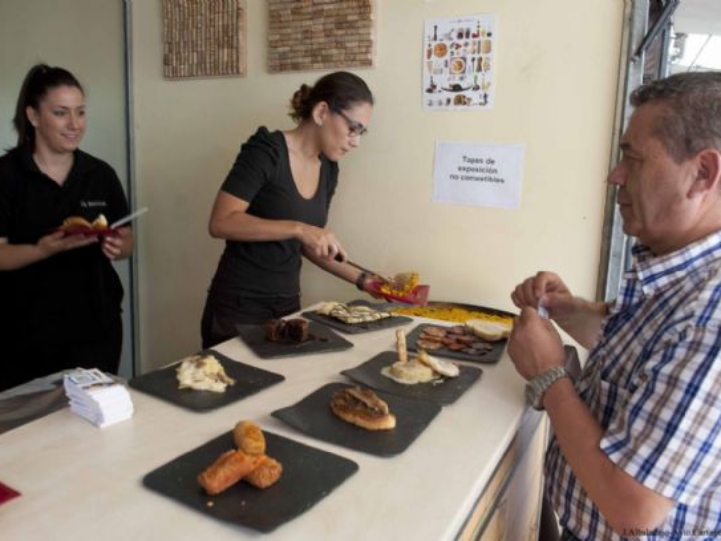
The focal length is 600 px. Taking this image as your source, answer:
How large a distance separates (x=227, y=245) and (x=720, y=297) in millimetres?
1649

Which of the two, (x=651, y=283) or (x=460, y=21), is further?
(x=460, y=21)

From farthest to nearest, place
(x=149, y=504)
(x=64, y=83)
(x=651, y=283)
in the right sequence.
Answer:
(x=64, y=83) → (x=651, y=283) → (x=149, y=504)

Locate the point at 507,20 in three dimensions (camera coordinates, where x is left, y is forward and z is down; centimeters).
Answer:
(-55, 223, -93)

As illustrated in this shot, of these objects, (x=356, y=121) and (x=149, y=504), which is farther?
(x=356, y=121)

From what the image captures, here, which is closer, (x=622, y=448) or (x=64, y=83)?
(x=622, y=448)

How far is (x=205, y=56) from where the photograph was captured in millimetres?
2800

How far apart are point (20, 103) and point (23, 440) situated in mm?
1460

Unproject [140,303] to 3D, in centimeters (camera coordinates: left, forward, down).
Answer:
(122, 328, 18)

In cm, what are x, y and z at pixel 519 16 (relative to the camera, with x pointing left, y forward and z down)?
(-58, 221, -93)

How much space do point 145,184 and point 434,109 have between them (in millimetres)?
1634

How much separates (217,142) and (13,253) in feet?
3.93

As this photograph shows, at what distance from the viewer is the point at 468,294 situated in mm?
2456

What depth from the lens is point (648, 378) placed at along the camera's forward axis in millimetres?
947

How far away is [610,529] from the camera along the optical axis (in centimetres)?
110

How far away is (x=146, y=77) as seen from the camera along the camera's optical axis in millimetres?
3039

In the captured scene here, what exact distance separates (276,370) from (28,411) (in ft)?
2.16

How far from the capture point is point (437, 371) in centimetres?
145

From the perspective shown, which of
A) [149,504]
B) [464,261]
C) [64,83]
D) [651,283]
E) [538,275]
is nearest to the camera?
[149,504]

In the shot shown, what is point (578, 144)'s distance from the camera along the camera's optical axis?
2.19 metres

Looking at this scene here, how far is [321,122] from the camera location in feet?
6.91

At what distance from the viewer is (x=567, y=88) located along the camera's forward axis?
7.15 ft

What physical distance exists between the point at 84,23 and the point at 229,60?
3.50 ft
